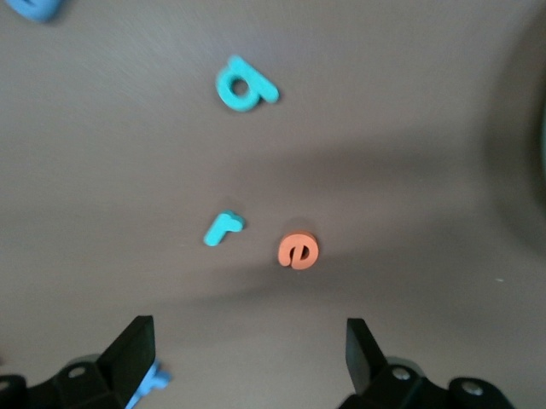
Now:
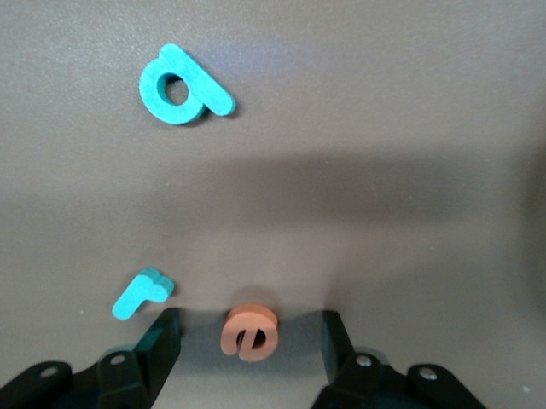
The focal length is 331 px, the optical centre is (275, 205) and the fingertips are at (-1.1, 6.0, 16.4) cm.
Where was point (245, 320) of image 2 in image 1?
[295, 240]
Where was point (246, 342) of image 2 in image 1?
[296, 255]
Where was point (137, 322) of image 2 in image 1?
[221, 248]
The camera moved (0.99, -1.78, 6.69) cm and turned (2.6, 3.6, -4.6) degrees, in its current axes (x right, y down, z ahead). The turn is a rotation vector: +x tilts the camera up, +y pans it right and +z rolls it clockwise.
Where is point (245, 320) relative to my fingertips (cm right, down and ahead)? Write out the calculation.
Match in image 1: (295, 240)
Lens distortion: small
Corrected for the turn = (295, 240) rotated by (-2.6, -3.6, 4.6) degrees = (271, 256)
Disparity in y = 256 - 320 = -64 px
Pixels from centre = 256 - 205 = 51 px
Depth = (focal length * move down - pixels from centre * move ahead) / disparity = (331 * (-1.78) - 51 * 6.69) / (-64) = (-589.18 - 341.19) / (-64) = -930.37 / (-64) = 14.5 cm
Right of the camera = (x - centre x) * depth / focal length = (245 - 275) * 14.5 / 331 = -1.3 cm
Down from the camera = (y - centre y) * depth / focal length = (320 - 205) * 14.5 / 331 = 5.0 cm
Offset = (right, down, depth) - fingertips = (-1.3, 5.0, 14.5) - (-1.1, 6.0, 16.4) = (-0.2, -1.0, -1.9) cm
If I closed now, would that point be between the fingertips? maybe
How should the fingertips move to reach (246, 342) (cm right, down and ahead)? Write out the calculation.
Match in image 1: (296, 255)
Lens distortion: small
Corrected for the turn = (296, 255) rotated by (-2.6, -3.6, 4.6) degrees = (271, 271)
Disparity in y = 271 - 342 = -71 px
Pixels from centre = 271 - 205 = 66 px
Depth = (focal length * move down - pixels from centre * move ahead) / disparity = (331 * (-1.78) - 66 * 6.69) / (-71) = (-589.18 - 441.54) / (-71) = -1030.72 / (-71) = 14.5 cm
Right of the camera = (x - centre x) * depth / focal length = (246 - 275) * 14.5 / 331 = -1.3 cm
Down from the camera = (y - centre y) * depth / focal length = (342 - 205) * 14.5 / 331 = 6.0 cm
Offset = (right, down, depth) - fingertips = (-1.3, 6.0, 14.5) - (-1.1, 6.0, 16.4) = (-0.2, 0.0, -1.9) cm
If I closed now, would that point be between the fingertips? yes
